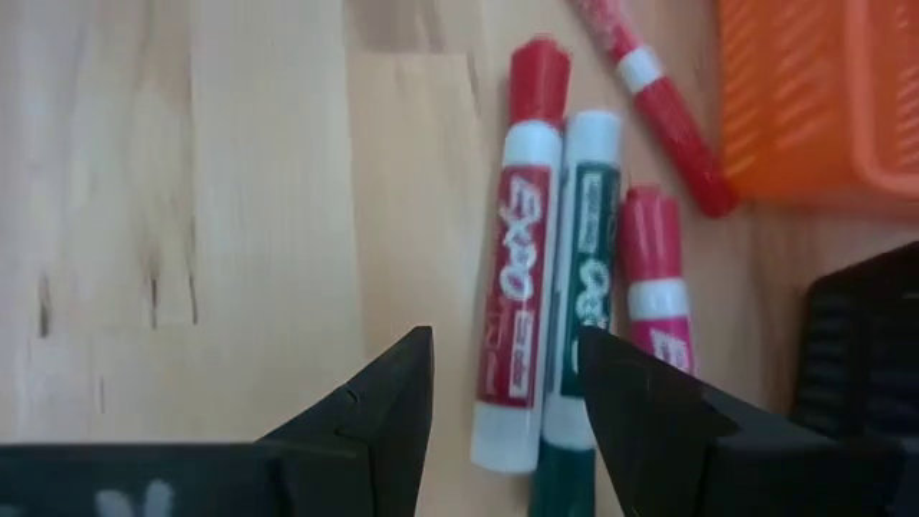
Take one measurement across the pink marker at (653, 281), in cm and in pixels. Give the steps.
Real size ≈ 1.5 cm
Opposite edges: (630, 284), (683, 278)
Size in pixels = √((683 - 630)² + (284 - 278)²) = 53 px
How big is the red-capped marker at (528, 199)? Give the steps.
Real size ≈ 11.9 cm
Opposite edges: (502, 471), (545, 38)
Size in pixels = √((545 - 502)² + (471 - 38)²) = 435 px
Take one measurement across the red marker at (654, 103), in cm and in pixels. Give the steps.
Real size ≈ 1.2 cm
Opposite edges: (641, 112), (675, 91)
Size in pixels = √((675 - 641)² + (112 - 91)²) = 40 px
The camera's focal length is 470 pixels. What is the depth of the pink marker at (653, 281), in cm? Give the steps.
Distance = focal length × real size / size in pixels = 470 × 1.5 / 53 = 13.3 cm
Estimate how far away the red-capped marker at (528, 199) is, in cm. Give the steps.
Distance = focal length × real size / size in pixels = 470 × 11.9 / 435 = 12.9 cm
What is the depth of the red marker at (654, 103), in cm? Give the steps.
Distance = focal length × real size / size in pixels = 470 × 1.2 / 40 = 14.1 cm
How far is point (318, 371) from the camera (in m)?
0.129
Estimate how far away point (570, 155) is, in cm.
13.0
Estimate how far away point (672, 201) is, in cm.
13.5
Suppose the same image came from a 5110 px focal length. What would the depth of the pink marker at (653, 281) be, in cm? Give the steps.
Distance = focal length × real size / size in pixels = 5110 × 1.5 / 53 = 144.6 cm
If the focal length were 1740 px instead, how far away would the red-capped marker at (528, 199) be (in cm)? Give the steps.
Distance = focal length × real size / size in pixels = 1740 × 11.9 / 435 = 47.6 cm
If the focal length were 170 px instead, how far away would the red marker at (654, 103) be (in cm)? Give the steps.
Distance = focal length × real size / size in pixels = 170 × 1.2 / 40 = 5.1 cm
